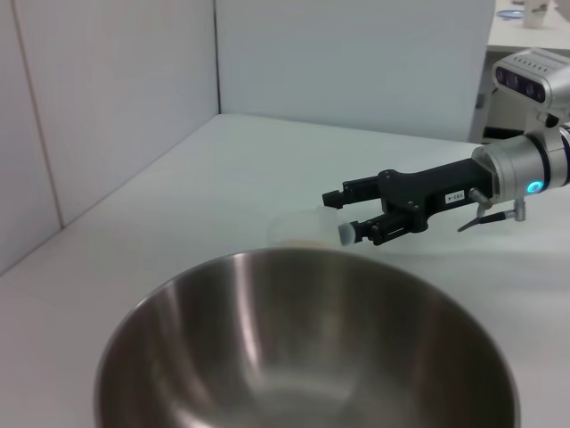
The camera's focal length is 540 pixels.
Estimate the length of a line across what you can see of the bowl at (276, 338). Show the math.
True span ≈ 21.7 cm
Opposite edges: (112, 337), (488, 337)
Span in pixels = 488 - 112 = 376 px
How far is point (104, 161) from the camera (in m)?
0.629
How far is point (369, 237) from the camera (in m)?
0.507
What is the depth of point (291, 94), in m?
0.862
